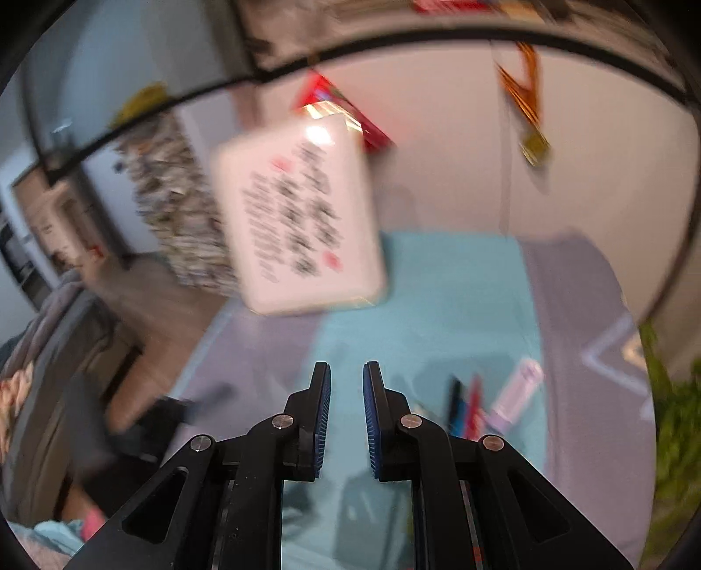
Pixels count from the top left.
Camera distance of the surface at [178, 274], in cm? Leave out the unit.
146.7
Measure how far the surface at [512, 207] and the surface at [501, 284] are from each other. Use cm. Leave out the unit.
28.7
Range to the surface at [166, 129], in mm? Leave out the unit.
660
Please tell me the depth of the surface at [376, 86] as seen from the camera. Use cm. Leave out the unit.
39.3
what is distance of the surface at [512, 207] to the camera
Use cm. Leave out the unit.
46.6
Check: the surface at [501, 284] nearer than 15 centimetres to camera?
No.
